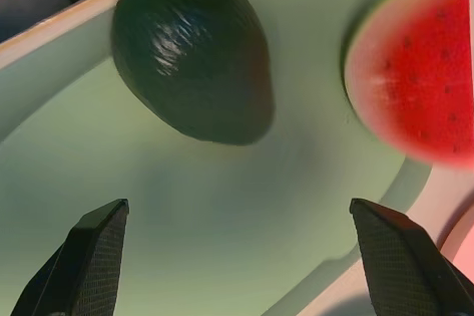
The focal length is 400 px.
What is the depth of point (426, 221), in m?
0.295
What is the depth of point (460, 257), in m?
0.303
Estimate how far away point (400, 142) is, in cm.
24.9
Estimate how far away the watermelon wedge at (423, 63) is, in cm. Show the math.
Physical span ≈ 6.9 cm
Edges: (344, 67), (471, 61)
Span in pixels = √((471 − 344)² + (67 − 61)²) = 127 px
Depth = focal length × physical span ÷ span in pixels = 400 × 6.9 ÷ 127 = 21.7 cm
